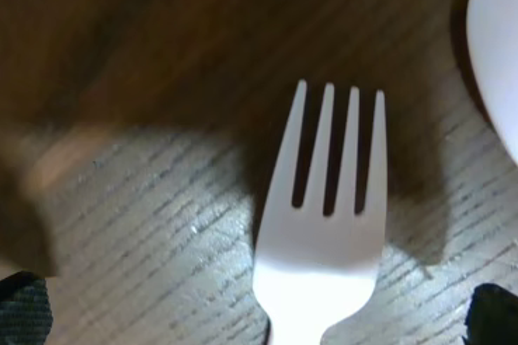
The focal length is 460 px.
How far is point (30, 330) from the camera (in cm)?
9.2
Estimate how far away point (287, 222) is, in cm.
9.8
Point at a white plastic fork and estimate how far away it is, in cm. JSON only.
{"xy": [319, 250], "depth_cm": 10.0}
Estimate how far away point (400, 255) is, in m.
0.104
